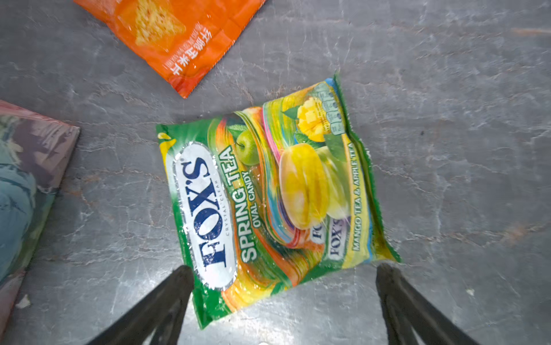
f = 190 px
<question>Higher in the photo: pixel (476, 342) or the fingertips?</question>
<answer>the fingertips</answer>
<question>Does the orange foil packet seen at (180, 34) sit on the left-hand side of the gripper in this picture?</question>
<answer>yes</answer>
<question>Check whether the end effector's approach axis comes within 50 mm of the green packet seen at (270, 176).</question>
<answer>yes</answer>
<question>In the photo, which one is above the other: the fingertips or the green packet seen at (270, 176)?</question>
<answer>the green packet seen at (270, 176)</answer>
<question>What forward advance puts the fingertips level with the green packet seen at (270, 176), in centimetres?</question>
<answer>5.3</answer>
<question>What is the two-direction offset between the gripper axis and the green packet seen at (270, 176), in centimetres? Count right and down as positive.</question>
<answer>-0.6, -2.2</answer>
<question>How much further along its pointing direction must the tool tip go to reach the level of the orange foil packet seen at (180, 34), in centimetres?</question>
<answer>13.5</answer>
